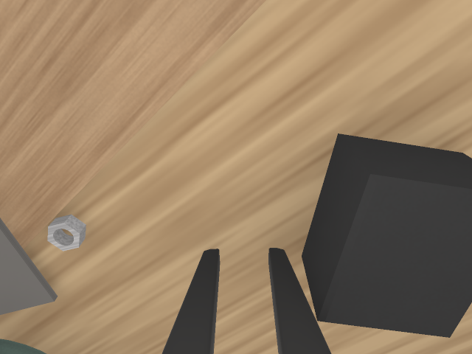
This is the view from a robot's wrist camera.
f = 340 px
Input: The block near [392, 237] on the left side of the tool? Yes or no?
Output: no
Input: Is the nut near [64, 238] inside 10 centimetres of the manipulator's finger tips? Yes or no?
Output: yes
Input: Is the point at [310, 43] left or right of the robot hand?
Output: right
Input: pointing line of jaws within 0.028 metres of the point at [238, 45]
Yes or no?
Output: no
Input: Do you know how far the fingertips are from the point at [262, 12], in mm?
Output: 70
